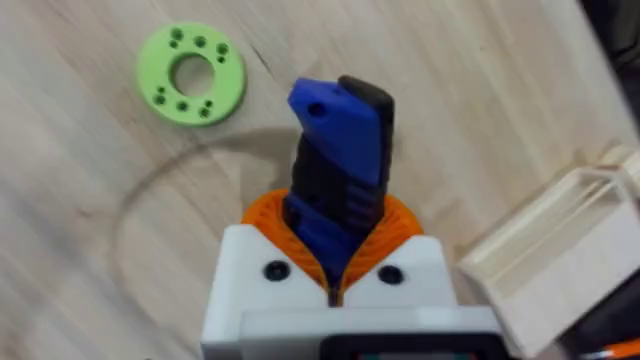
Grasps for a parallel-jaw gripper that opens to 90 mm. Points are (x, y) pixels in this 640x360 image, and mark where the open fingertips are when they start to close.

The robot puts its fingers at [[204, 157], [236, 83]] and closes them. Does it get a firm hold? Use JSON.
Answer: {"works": false, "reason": "finger_hits_object"}

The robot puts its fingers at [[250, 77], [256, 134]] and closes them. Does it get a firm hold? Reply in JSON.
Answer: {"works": false, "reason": "finger_hits_object"}

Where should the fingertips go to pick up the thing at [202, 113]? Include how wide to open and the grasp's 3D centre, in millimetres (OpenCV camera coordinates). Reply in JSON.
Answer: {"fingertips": [[210, 133], [236, 37]], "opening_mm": 90, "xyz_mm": [-92, -81, 333]}

